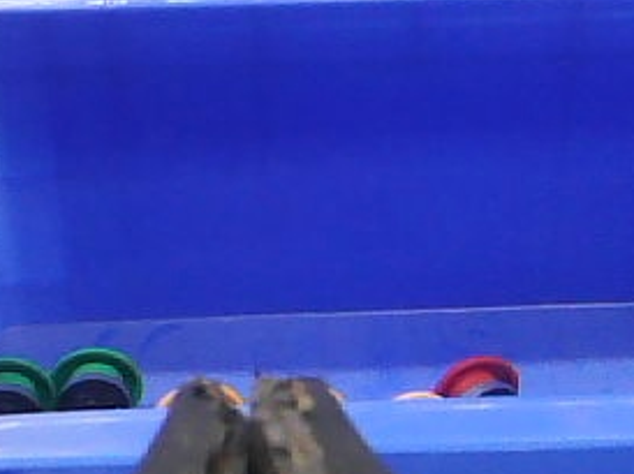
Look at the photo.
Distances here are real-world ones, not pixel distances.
**Question:** Can you measure the point at (x=79, y=179) to the point at (x=558, y=225)?
**Answer:** About 0.225 m apart.

**Question:** Along the viewing direction, how far away is the point at (x=396, y=260)?
**Answer:** Roughly 0.545 m from the viewpoint.

**Question:** depth from camera for the point at (x=352, y=130)
**Answer:** 0.513 m.

**Question:** what depth is the point at (x=79, y=58) at
**Answer:** Looks like 0.486 m.

**Question:** Report the depth value at the point at (x=79, y=179).
**Answer:** Approximately 0.511 m.

**Question:** I want the one farther from the camera, the point at (x=517, y=461) or the point at (x=558, y=225).
**Answer:** My answer is the point at (x=558, y=225).

